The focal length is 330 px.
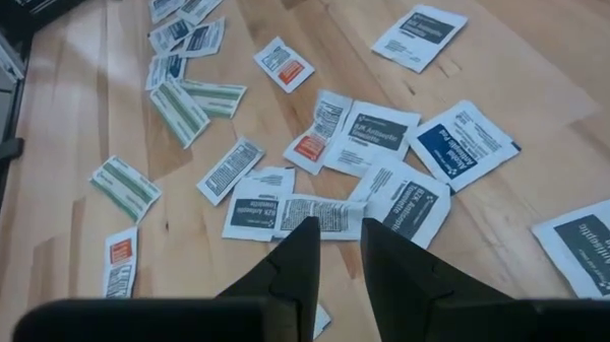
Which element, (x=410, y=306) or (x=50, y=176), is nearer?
(x=410, y=306)

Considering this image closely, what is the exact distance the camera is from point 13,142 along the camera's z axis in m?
0.39

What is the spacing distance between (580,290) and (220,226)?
0.704 ft

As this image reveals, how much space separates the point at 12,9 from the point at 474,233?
688 millimetres

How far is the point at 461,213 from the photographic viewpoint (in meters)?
0.19

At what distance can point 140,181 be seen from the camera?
296 millimetres

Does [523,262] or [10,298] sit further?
[10,298]

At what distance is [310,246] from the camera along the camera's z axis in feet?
0.27

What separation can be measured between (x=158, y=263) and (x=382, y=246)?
218 mm

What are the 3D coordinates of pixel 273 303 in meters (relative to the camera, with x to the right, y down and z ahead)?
(-0.004, 0.015, 0.038)

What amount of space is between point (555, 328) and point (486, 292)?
0.083 ft

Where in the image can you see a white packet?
(319, 215)

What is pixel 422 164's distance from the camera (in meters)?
0.21

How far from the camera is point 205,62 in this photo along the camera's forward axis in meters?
0.34

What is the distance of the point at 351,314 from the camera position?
186 millimetres

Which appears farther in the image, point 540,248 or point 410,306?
point 540,248

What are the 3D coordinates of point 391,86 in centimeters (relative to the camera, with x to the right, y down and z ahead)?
(6.5, -6.3, 24.5)

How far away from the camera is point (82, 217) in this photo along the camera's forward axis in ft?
0.99
